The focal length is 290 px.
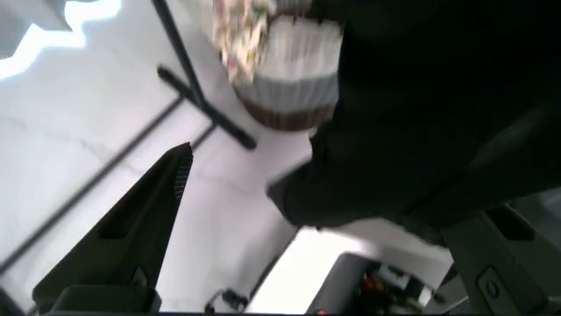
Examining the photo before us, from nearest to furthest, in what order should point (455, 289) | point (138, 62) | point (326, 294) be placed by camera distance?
1. point (455, 289)
2. point (326, 294)
3. point (138, 62)

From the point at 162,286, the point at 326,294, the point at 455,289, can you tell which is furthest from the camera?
the point at 162,286

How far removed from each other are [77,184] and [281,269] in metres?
0.66

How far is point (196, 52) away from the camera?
0.97 meters

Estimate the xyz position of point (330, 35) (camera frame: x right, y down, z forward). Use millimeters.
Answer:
(85, -205, 471)

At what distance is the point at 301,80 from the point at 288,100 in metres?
0.09

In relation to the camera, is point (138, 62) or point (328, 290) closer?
point (328, 290)

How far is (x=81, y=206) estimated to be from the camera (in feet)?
2.58

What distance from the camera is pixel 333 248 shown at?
1.783ft

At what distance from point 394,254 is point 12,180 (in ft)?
3.34

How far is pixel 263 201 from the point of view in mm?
823

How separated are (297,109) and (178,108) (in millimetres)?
406

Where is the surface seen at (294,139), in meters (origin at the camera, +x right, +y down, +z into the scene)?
(0.051, -0.063, 0.891)

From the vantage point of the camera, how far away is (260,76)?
0.57m

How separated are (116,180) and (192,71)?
395 millimetres

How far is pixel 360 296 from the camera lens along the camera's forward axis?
58.8cm

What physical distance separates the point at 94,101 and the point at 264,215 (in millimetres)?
644

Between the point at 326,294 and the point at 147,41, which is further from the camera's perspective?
the point at 147,41

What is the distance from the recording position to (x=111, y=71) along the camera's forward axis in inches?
36.57

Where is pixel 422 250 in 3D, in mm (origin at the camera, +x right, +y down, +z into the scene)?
(281, 179, 557)

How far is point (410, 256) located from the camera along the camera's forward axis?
555 millimetres

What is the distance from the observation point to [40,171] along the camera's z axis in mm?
813

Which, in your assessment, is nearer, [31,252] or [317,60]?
[317,60]
